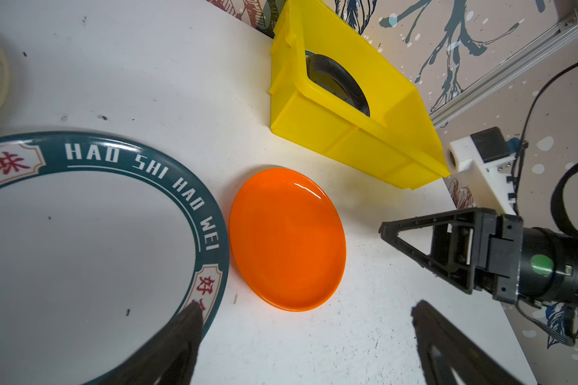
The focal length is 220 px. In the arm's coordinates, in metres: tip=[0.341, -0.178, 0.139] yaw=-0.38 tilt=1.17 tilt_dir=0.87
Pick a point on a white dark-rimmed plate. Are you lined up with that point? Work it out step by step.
White dark-rimmed plate: at (114, 242)
Going straight down, the gripper lands at: (216, 327)
Offset right in the picture ≈ -0.088 m
Offset up in the picture ≈ 0.047 m
Picture right, in the arm's axes = (cos(yaw), sin(yaw)) = (cos(-0.38), sin(-0.38)) = (0.929, -0.371)
Picture up, in the arm's axes = (-sin(yaw), cos(yaw)) = (0.371, 0.929)
Move = offset right × picture right + offset up × picture up = -0.088 × (0.929, -0.371) + 0.047 × (0.371, 0.929) = (-0.064, 0.076) m
New position = tip + move = (0.341, -0.178) + (-0.064, 0.076) = (0.277, -0.102) m
Length of the move = √((-0.064)² + 0.076²) = 0.099 m
Lined up (within 0.02 m)? 0.099 ≥ 0.02, so no
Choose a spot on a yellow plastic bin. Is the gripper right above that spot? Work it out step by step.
Yellow plastic bin: at (388, 145)
Going straight down, the gripper lands at: (216, 327)
Offset right in the picture ≈ 0.182 m
Offset up in the picture ≈ 0.228 m
Picture right, in the arm's axes = (cos(yaw), sin(yaw)) = (cos(-0.38), sin(-0.38)) = (0.929, -0.371)
Picture up, in the arm's axes = (-sin(yaw), cos(yaw)) = (0.371, 0.929)
Move = offset right × picture right + offset up × picture up = 0.182 × (0.929, -0.371) + 0.228 × (0.371, 0.929) = (0.254, 0.144) m
New position = tip + move = (0.341, -0.178) + (0.254, 0.144) = (0.595, -0.034) m
Length of the move = √(0.254² + 0.144²) = 0.292 m
Lined up (within 0.02 m)? 0.292 ≥ 0.02, so no
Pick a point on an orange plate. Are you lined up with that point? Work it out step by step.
Orange plate: at (285, 226)
Going straight down, the gripper lands at: (216, 327)
Offset right in the picture ≈ 0.055 m
Offset up in the picture ≈ 0.096 m
Picture right, in the arm's axes = (cos(yaw), sin(yaw)) = (cos(-0.38), sin(-0.38)) = (0.929, -0.371)
Picture up, in the arm's axes = (-sin(yaw), cos(yaw)) = (0.371, 0.929)
Move = offset right × picture right + offset up × picture up = 0.055 × (0.929, -0.371) + 0.096 × (0.371, 0.929) = (0.087, 0.069) m
New position = tip + move = (0.341, -0.178) + (0.087, 0.069) = (0.428, -0.109) m
Length of the move = √(0.087² + 0.069²) = 0.111 m
Lined up (within 0.02 m)? 0.111 ≥ 0.02, so no
